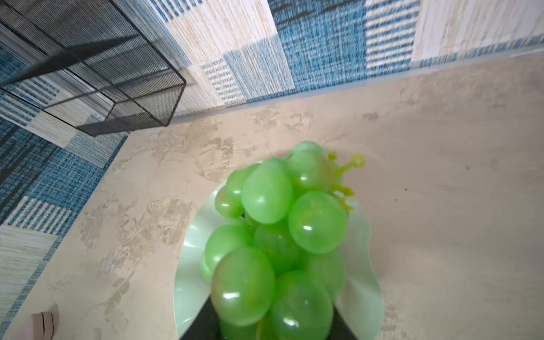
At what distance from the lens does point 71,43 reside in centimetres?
45.3

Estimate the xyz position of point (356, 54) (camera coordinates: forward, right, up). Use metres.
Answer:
(0.341, 0.156, 0.188)

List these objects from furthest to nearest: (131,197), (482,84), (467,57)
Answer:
1. (131,197)
2. (467,57)
3. (482,84)

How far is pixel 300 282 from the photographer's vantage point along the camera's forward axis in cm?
5.8

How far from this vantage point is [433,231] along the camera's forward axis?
0.202m

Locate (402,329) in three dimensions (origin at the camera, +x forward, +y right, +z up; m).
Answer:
(0.178, 0.124, -0.141)

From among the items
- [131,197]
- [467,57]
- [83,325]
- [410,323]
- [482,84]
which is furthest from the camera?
[131,197]

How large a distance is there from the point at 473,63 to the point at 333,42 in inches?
7.92

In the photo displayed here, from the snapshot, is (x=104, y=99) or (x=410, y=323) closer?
(x=410, y=323)

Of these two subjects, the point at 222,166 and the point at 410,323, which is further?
the point at 222,166

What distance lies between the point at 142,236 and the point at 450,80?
1.914ft

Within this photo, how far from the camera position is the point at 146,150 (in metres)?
0.551

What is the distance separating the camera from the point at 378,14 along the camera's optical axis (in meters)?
0.288

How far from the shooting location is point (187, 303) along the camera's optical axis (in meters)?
0.221

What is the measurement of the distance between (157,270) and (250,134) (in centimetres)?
28.4

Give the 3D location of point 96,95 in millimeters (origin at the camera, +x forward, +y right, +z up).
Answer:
(574, -519, 204)

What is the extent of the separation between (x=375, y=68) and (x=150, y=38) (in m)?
0.459

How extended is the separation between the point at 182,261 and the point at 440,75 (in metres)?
0.441

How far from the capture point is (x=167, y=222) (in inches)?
14.66

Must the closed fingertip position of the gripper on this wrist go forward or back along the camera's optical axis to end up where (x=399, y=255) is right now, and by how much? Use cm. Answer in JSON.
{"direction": "forward", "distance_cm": 11.0}

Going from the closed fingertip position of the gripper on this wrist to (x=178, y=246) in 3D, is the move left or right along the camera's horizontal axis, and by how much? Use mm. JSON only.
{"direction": "left", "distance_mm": 158}

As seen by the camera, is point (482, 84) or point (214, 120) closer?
point (482, 84)

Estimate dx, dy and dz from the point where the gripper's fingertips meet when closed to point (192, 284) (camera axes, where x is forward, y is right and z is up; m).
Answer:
(0.139, -0.093, -0.084)

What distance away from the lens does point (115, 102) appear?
0.587m

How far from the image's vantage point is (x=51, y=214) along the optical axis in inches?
21.15

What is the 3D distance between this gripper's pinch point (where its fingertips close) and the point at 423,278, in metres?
0.187

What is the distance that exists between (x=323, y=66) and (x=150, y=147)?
0.501 metres
